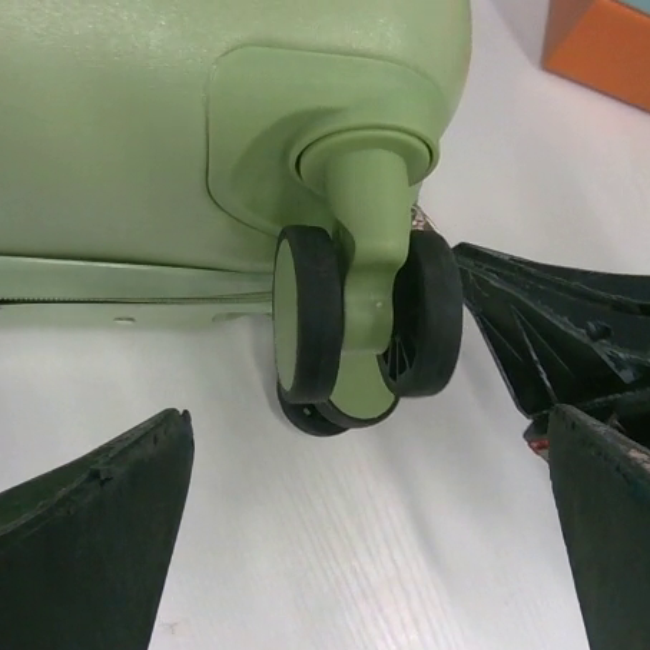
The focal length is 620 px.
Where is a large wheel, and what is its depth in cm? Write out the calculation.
Location: (309, 304)
Opposite edges: (304, 227), (313, 403)
Apparent size = √((313 - 304)² + (403 - 227)²) = 176 px
True size ≈ 5.1 cm
Depth = focal length · true size / apparent size = 620 · 5.1 / 176 = 18.0 cm
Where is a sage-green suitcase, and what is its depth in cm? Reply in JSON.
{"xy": [47, 161], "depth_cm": 16.5}
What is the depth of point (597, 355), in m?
0.225
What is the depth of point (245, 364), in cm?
35.6
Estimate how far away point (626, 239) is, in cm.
45.2
